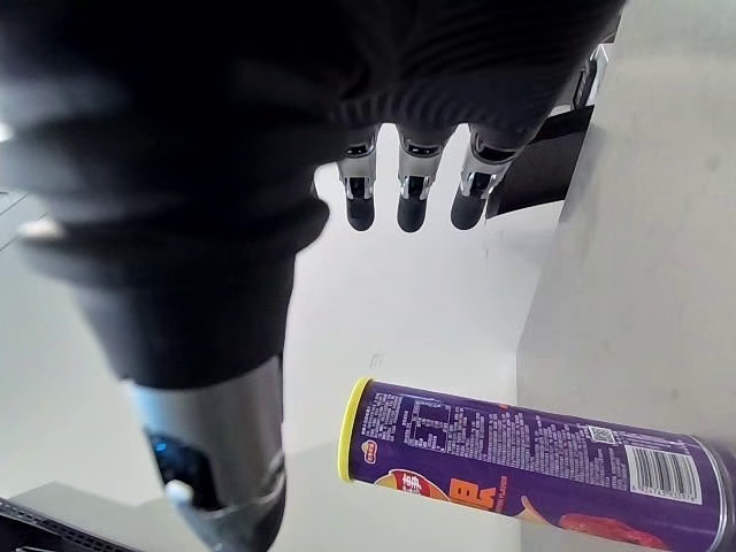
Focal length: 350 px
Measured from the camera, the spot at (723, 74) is 0.166 m away.
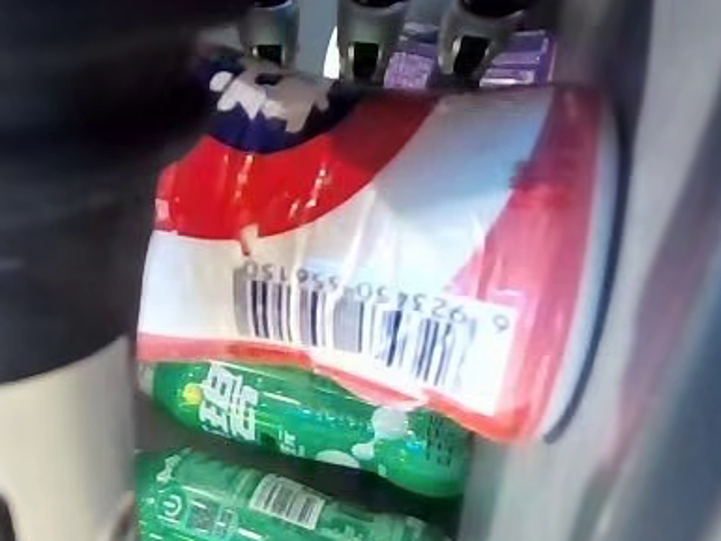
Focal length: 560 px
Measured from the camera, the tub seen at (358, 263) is 0.091 m away.
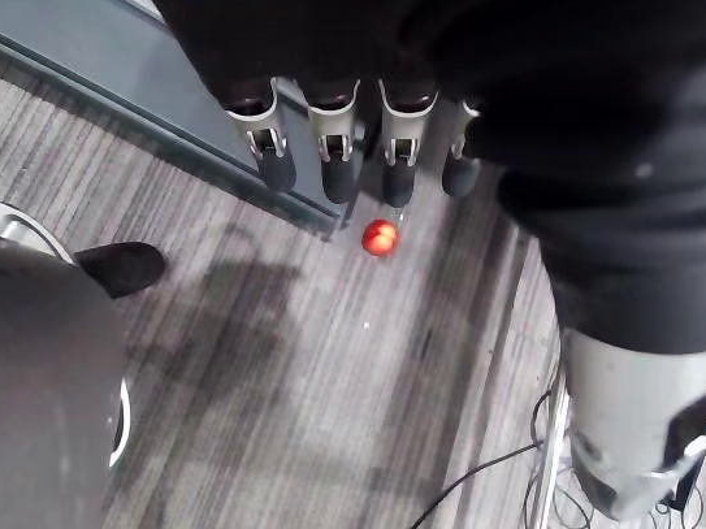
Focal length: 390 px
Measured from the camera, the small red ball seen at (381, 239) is 0.505 m away.
